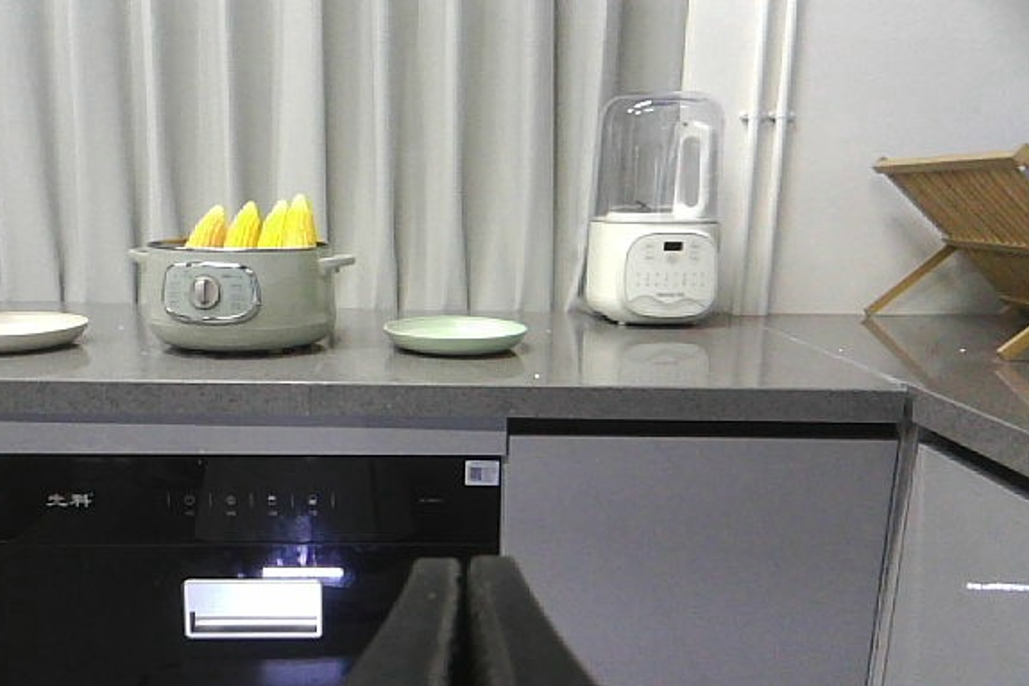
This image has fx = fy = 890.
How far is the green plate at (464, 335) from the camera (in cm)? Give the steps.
Real size ~ 17.8 cm
Edge pixels: (389, 335), (523, 335)
Size in the image = 523 - 389 = 134 px
Depth = focal length * real size / size in the image = 890 * 17.8 / 134 = 118.2 cm
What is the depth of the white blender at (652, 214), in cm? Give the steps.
Real size ~ 36.0 cm
Edge pixels: (649, 323), (657, 96)
Size in the image = sqrt((657 - 649)**2 + (323 - 96)**2) = 227 px
Depth = focal length * real size / size in the image = 890 * 36.0 / 227 = 141.1 cm
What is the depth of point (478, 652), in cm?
9.5
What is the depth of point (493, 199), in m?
1.594
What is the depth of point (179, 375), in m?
1.025
